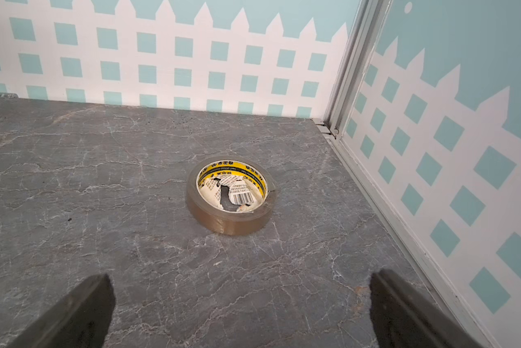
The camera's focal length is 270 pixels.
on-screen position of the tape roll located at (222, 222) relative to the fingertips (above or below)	above
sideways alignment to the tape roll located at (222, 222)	2 centimetres left
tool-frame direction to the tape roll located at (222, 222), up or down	down
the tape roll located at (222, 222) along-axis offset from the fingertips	15 centimetres
